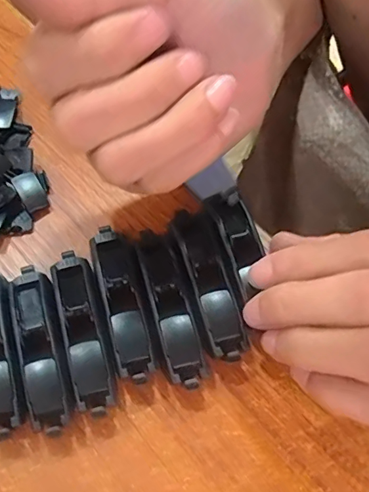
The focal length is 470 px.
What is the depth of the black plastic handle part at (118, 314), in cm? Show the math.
Opposite edges: (103, 228), (140, 382)
Actual span ≈ 6.8 cm
Span in pixels = √((140 − 103)² + (382 − 228)²) = 158 px
Depth = focal length × actual span ÷ span in pixels = 470 × 6.8 ÷ 158 = 20.2 cm
